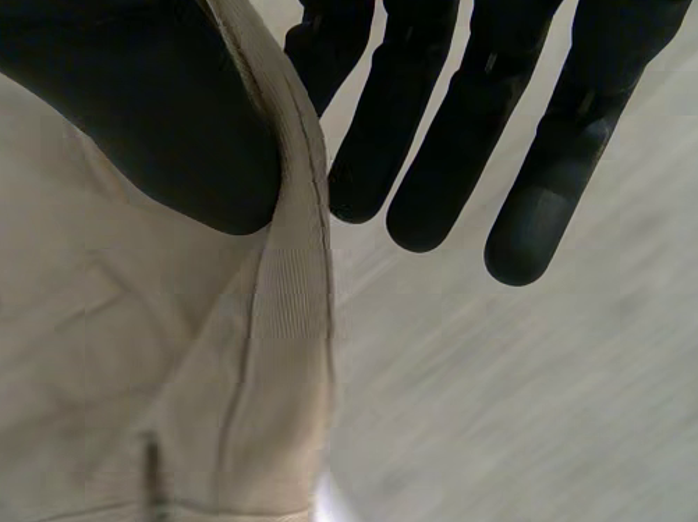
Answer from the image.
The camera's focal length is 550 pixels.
[request] Work out how much farther the spot at pixel (355, 100) lies from the camera than the spot at pixel (687, 298) does.
a) 2.6 cm
b) 15.2 cm
c) 4.7 cm
d) 8.4 cm
[reply] b
[request] distance camera the spot at pixel (365, 290)
a) 37.0 cm
b) 121.7 cm
c) 67.1 cm
[reply] c
[request] From the camera, how far is the spot at pixel (461, 475)?
a) 130.3 cm
b) 608.2 cm
c) 60.3 cm
d) 281.5 cm
[reply] c
[request] So how far away from us is the spot at pixel (358, 249) in this picture?
a) 68.2 cm
b) 105.7 cm
c) 164.0 cm
d) 254.3 cm
[reply] a
[request] What is the depth value of the spot at pixel (645, 110)?
a) 59.4 cm
b) 100.3 cm
[reply] a
[request] Along the viewing direction, how far away is the spot at pixel (591, 208)?
a) 59.9 cm
b) 127.1 cm
[reply] a
